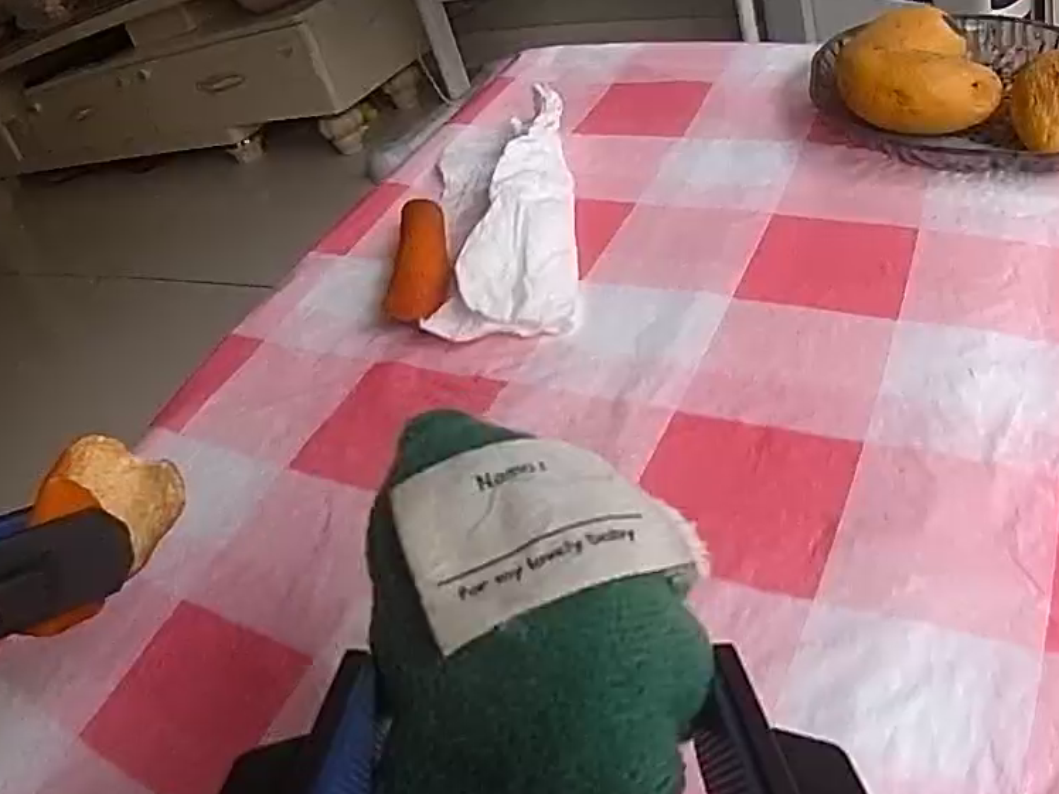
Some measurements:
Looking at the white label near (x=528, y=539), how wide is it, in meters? 0.032 meters
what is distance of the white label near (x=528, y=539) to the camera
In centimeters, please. 10.9 centimeters
